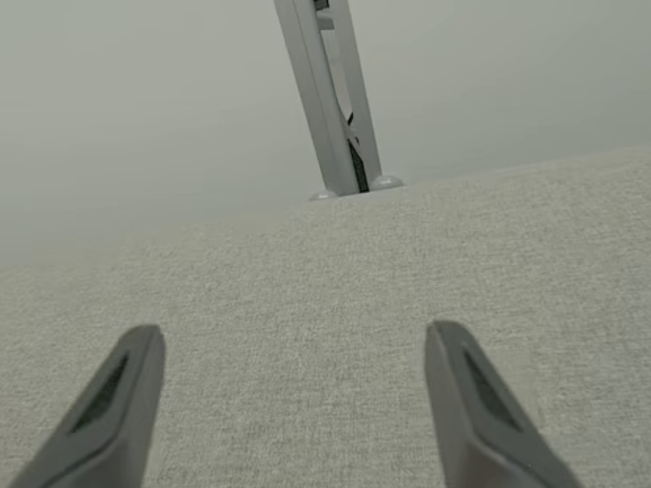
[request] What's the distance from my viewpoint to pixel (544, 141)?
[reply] Approx. 67.4 cm
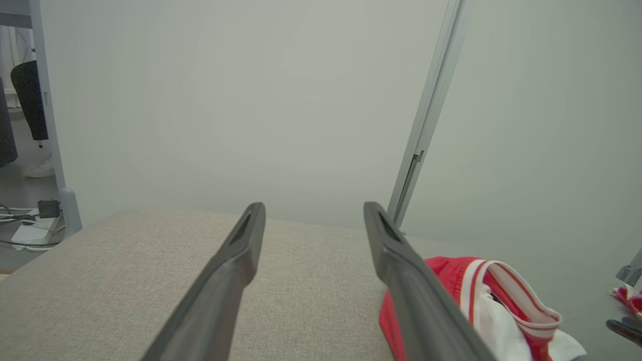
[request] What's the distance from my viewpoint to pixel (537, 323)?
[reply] Approx. 20.6 cm
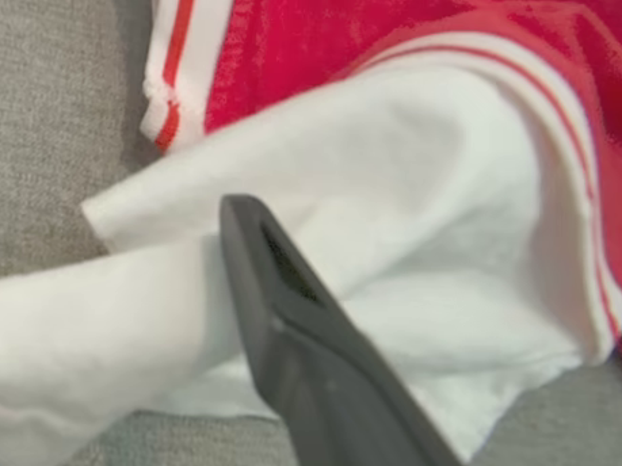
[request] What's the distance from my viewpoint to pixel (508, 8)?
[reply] Approx. 14.6 cm
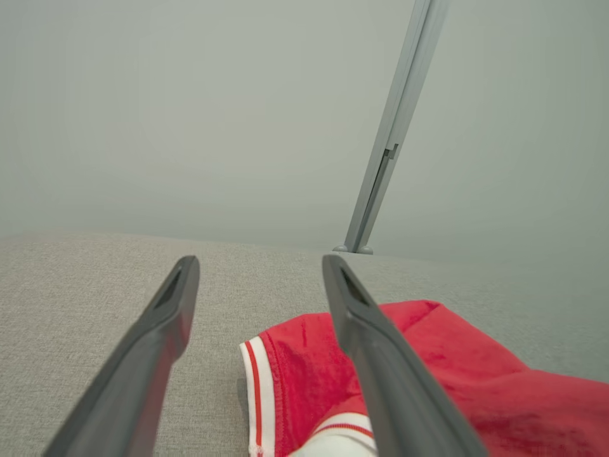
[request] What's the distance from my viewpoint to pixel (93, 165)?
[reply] Approx. 57.9 cm
